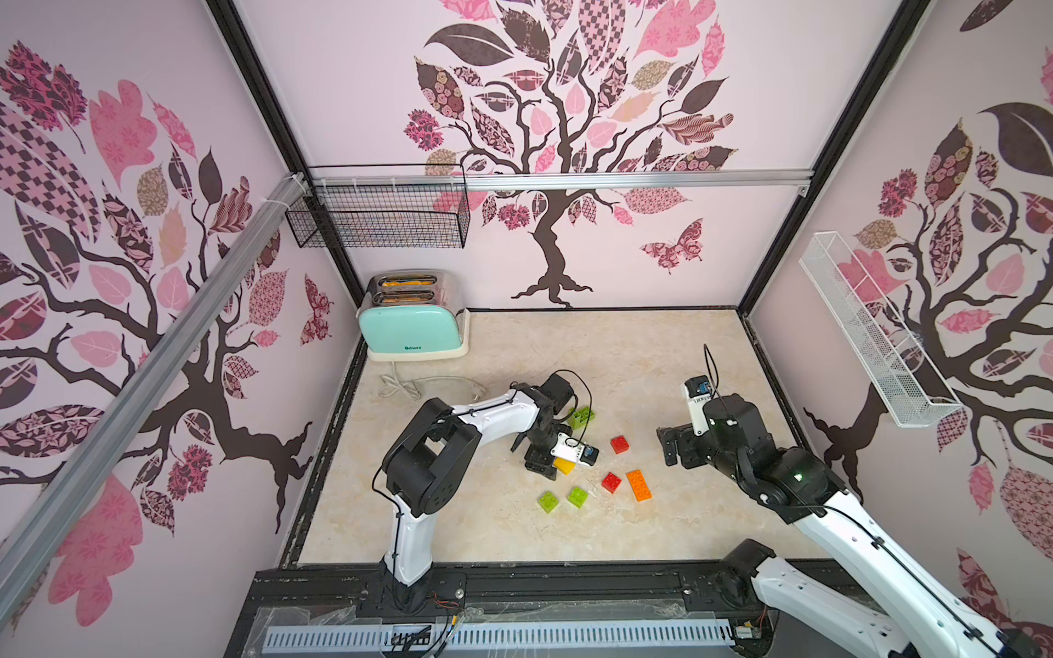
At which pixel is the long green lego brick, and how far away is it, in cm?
(579, 420), 95.6 cm
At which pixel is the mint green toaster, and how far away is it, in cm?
(402, 310), 100.6 cm
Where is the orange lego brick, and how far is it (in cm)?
(641, 491), 87.4 cm
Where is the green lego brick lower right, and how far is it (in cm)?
(577, 497), 85.6 cm
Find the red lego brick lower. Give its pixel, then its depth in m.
(611, 482), 0.872 m
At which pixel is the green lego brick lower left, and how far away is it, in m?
(548, 501), 0.853 m
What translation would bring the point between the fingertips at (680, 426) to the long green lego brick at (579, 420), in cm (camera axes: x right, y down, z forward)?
-17.2, 2.5, 19.8
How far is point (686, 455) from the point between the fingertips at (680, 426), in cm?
10.7
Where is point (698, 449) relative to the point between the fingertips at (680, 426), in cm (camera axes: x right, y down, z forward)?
-1.2, 1.5, -11.3
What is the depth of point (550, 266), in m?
1.180
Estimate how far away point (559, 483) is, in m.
0.898
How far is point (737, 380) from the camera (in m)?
1.068
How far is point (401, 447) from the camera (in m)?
0.536
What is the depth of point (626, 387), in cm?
105.7
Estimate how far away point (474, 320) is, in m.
1.217
